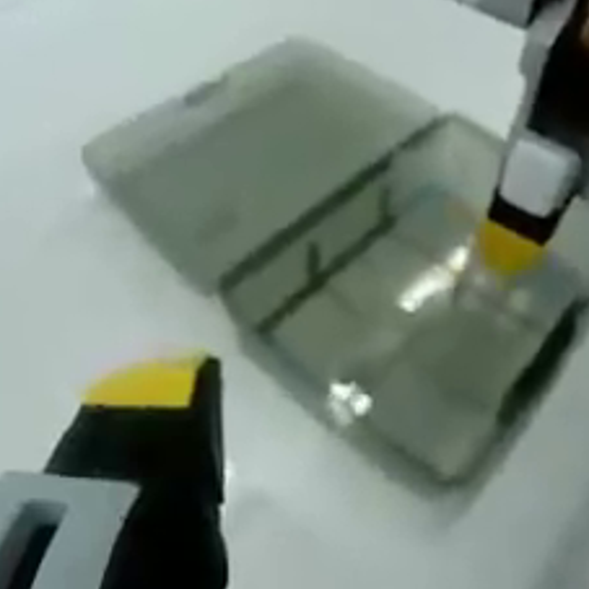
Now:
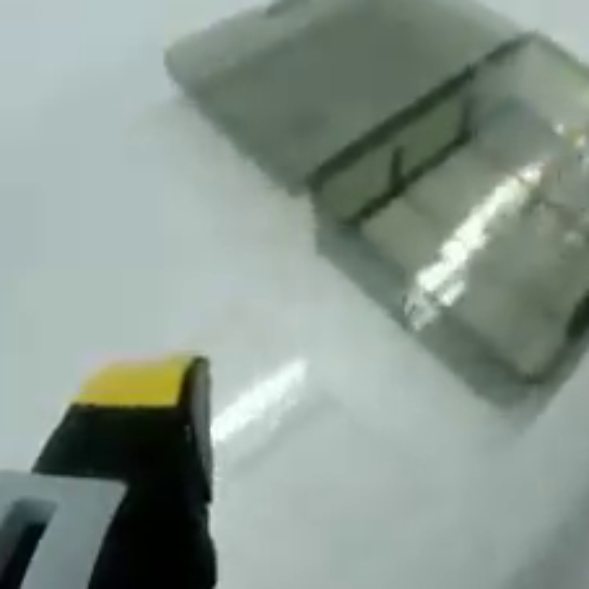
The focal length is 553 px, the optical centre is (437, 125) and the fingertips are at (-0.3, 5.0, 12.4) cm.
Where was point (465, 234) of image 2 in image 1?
[389, 326]
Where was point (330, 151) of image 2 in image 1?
[249, 247]
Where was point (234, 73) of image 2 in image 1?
[153, 168]
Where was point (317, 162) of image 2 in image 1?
[236, 259]
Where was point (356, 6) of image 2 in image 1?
[274, 91]
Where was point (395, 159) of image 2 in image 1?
[313, 253]
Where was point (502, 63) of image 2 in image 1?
[420, 148]
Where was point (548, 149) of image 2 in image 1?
[471, 232]
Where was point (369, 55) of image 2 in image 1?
[288, 143]
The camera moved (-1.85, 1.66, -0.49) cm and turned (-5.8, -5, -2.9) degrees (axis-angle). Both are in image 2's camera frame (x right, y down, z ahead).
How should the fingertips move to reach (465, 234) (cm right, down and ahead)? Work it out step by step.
In image 1: (389, 326)
Lens distortion: too large to triangulate
Estimated depth ~ 26.0 cm
Right of the camera = (x - centre x) * depth / focal length = (465 - 437) * 26.0 / 553 = 1.3 cm
Down from the camera = (y - centre y) * depth / focal length = (234 - 125) * 26.0 / 553 = 5.1 cm
From the fingertips = (right, down, depth) - fingertips = (1.3, 5.1, 26.0) - (-0.3, 5.0, 12.4) = (1.6, 0.1, 13.6) cm
Would closing now pinch that exact spot? no
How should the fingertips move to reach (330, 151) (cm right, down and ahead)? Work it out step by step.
In image 1: (249, 247)
Lens distortion: too large to triangulate
Estimated depth ~ 24.3 cm
Right of the camera = (x - centre x) * depth / focal length = (330 - 437) * 24.3 / 553 = -4.7 cm
Down from the camera = (y - centre y) * depth / focal length = (151 - 125) * 24.3 / 553 = 1.1 cm
From the fingertips = (right, down, depth) - fingertips = (-4.7, 1.1, 24.3) - (-0.3, 5.0, 12.4) = (-4.4, -3.9, 11.9) cm
Would closing now pinch that exact spot? no
